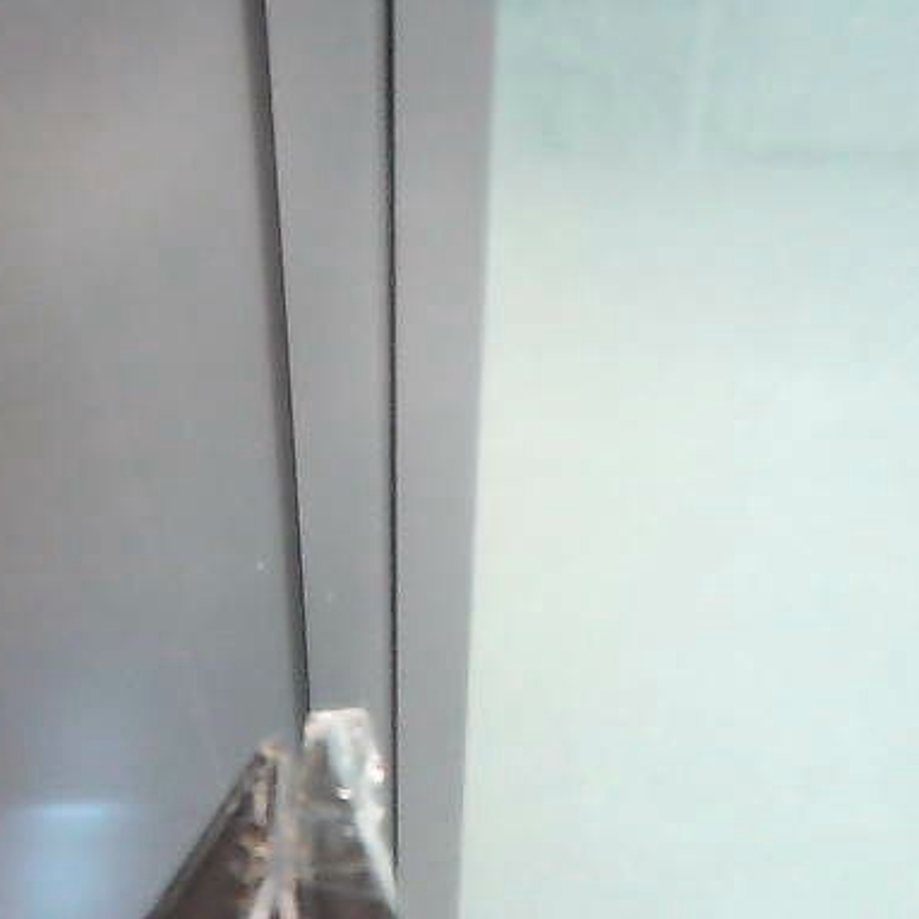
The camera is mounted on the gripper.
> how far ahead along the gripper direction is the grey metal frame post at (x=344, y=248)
Depth-wise, along the approach, the grey metal frame post at (x=344, y=248) lies in front of the fingers by 18.9 cm.
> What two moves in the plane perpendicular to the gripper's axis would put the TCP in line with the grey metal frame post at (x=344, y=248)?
In the tool frame, pointing the fingers straight at the grey metal frame post at (x=344, y=248) calls for a shift of 1.0 cm left and 4.5 cm down.
